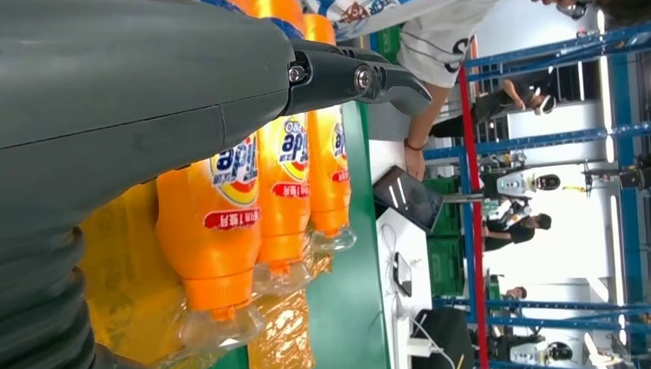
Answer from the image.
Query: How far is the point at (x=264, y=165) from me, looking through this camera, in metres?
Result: approx. 0.352 m
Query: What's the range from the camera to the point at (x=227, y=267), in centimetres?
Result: approx. 29.6 cm
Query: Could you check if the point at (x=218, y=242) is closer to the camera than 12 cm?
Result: no
